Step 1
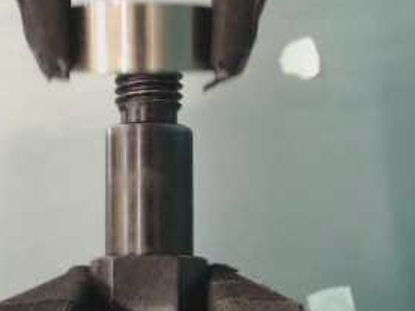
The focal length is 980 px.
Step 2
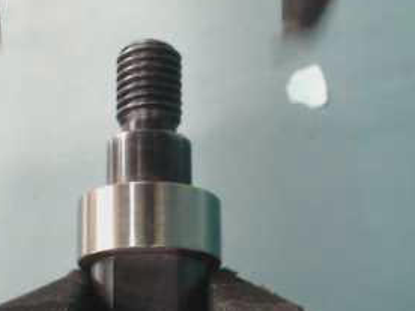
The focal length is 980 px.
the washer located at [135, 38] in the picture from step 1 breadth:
0.011 m
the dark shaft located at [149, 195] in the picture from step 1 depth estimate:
0.156 m
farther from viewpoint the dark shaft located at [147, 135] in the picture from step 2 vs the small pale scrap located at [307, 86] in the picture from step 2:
the small pale scrap
